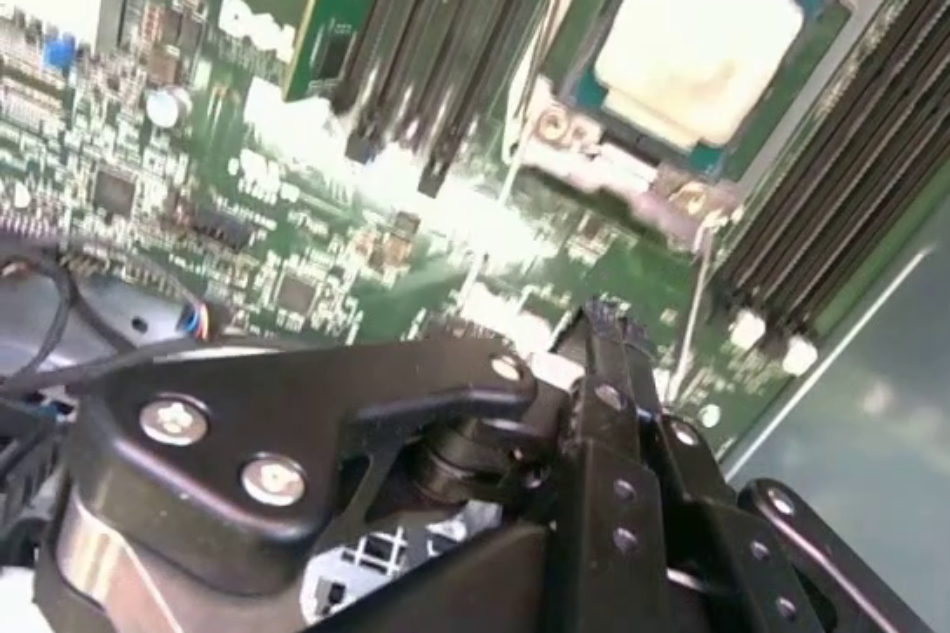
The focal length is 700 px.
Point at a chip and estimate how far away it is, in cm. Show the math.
Position in the image: (114, 192)
Opposite edges: (92, 189), (135, 197)
Apparent size = √((135 - 92)² + (197 - 189)²) = 44 px
True size ≈ 1.2 cm
Distance from the camera = focal length · true size / apparent size = 700 · 1.2 / 44 = 19.1 cm
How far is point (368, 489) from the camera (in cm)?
9.9
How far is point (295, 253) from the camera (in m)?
0.216
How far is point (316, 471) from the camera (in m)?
0.074
